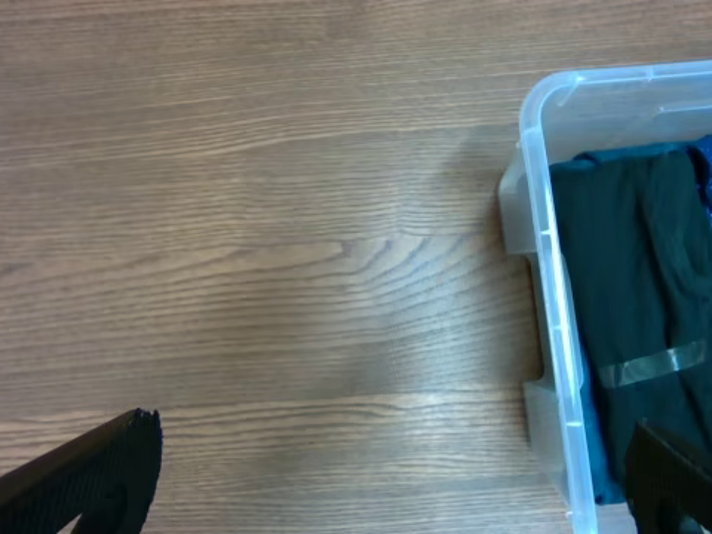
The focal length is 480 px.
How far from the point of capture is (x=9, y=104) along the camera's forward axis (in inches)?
16.53

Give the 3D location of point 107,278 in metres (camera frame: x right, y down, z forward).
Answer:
(-0.199, 0.009, 0.401)

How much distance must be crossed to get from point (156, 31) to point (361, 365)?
329 mm

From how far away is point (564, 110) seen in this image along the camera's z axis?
28.1cm

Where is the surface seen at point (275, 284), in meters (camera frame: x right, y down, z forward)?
(-0.064, 0.014, 0.393)

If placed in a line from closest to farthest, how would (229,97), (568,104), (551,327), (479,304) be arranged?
1. (551,327)
2. (568,104)
3. (479,304)
4. (229,97)

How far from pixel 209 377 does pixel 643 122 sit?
36.7 centimetres

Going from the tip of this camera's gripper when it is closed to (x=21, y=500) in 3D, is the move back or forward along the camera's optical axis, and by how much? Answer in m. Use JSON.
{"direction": "back", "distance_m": 0.031}

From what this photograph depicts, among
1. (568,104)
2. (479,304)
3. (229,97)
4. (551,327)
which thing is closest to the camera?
(551,327)

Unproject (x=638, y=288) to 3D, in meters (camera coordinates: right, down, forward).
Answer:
(0.165, 0.013, 0.268)

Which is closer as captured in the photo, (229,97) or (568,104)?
(568,104)

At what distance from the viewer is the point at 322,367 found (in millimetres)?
385

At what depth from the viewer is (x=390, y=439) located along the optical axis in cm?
37.7

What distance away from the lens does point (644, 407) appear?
27.0 centimetres

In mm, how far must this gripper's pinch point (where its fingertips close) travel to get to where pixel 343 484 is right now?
312

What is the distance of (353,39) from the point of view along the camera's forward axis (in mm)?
410

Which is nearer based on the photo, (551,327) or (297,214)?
(551,327)

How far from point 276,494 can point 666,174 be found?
35.5 cm

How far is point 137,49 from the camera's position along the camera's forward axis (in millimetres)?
419

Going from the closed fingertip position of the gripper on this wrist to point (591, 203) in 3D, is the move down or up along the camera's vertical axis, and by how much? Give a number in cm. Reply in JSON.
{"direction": "up", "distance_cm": 7.1}

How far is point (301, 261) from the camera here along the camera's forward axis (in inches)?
15.50

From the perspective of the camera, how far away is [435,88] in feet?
1.318

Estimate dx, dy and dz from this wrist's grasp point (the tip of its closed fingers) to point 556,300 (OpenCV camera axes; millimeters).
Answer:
(99, -17, 150)

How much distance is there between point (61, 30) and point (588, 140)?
0.438 m

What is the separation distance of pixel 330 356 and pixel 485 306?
5.16 inches

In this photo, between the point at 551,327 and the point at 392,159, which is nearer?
the point at 551,327

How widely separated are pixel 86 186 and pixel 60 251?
0.057 meters
